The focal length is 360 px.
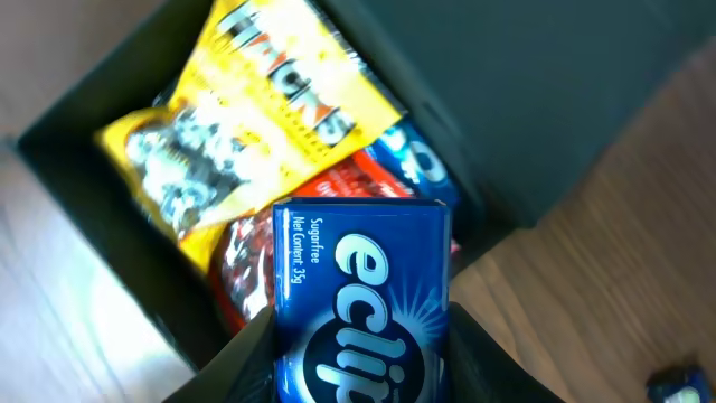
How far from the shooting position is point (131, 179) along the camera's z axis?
0.701 ft

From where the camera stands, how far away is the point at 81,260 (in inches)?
10.77

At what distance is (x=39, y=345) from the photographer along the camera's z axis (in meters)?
0.281

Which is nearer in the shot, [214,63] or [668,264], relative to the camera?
[214,63]

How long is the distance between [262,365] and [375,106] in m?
0.153

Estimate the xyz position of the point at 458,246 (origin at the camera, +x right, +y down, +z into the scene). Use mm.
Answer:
(56, 26, 197)

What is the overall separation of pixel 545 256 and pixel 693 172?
0.110 meters

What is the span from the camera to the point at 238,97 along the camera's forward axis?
0.633 feet

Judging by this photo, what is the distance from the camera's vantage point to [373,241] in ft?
0.250

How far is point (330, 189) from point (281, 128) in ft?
0.145

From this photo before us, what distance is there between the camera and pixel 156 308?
19.5 centimetres

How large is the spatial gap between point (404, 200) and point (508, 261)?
0.661ft

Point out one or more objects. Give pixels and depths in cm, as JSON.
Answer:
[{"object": "blue gum pack", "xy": [360, 292], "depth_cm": 7.7}]

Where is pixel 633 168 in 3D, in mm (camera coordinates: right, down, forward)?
(188, -21, 242)

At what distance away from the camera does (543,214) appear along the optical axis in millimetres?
171

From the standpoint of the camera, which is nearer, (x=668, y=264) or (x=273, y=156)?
(x=273, y=156)

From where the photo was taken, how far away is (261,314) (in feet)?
0.279

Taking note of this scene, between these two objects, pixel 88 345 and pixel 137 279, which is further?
pixel 88 345
